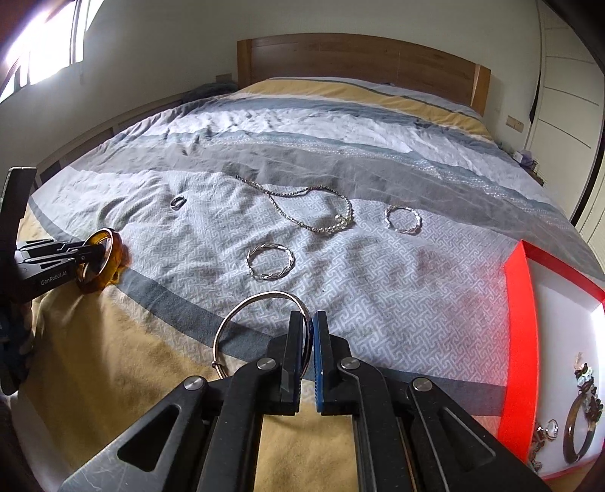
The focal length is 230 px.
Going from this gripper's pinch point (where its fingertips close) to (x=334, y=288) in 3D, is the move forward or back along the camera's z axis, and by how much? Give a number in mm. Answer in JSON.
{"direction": "forward", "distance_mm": 36}

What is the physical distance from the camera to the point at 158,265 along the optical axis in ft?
0.572

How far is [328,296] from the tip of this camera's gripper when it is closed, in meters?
0.036

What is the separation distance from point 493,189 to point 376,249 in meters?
0.350

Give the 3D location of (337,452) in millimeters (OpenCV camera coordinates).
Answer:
(15, 102, 90)

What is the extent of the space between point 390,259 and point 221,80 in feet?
7.075

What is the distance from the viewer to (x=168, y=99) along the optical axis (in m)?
1.275

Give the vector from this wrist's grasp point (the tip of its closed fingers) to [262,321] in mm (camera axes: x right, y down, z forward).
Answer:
(-32, 6, 21)

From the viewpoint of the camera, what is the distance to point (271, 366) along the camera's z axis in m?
0.076

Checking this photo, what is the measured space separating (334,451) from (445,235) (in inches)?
8.44

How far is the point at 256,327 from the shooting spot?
0.484 feet

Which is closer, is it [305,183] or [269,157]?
[305,183]

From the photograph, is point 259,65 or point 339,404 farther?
point 259,65

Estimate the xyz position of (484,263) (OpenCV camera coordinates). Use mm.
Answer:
(175, 5, 183)

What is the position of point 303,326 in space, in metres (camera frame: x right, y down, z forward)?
(-0.002, 0.031, 0.103)

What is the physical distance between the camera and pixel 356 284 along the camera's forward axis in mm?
168

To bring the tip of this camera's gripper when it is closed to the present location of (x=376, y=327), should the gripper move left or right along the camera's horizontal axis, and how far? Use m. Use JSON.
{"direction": "right", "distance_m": 0.043}

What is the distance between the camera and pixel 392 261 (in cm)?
18.5

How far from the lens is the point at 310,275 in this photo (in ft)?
0.576

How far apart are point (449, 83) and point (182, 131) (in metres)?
1.597

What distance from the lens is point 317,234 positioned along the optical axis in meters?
0.210

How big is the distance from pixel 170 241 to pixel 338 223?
0.165m

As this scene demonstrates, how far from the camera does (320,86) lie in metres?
1.020

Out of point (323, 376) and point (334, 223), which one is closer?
point (323, 376)

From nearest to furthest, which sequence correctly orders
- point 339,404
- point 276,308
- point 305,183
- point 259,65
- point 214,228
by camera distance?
1. point 339,404
2. point 276,308
3. point 214,228
4. point 305,183
5. point 259,65

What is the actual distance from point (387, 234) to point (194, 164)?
0.311 metres

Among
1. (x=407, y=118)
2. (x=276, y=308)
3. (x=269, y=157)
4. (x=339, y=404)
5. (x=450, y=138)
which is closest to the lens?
(x=339, y=404)
